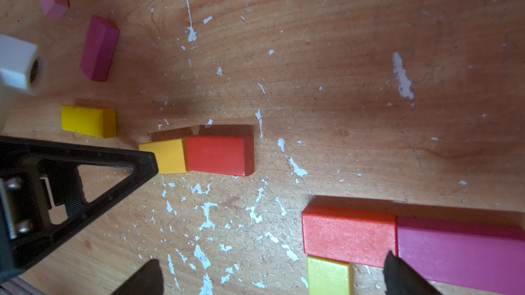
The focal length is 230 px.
the long yellow block at <330, 275> vertical offset from gripper line, end-effector frame (centimeters): down: 6.1
the dark pink block at <484, 257> left or right of hand: right
the long yellow block at <330, 275> left-right offset from the jaws (centimeters): right: 3.7
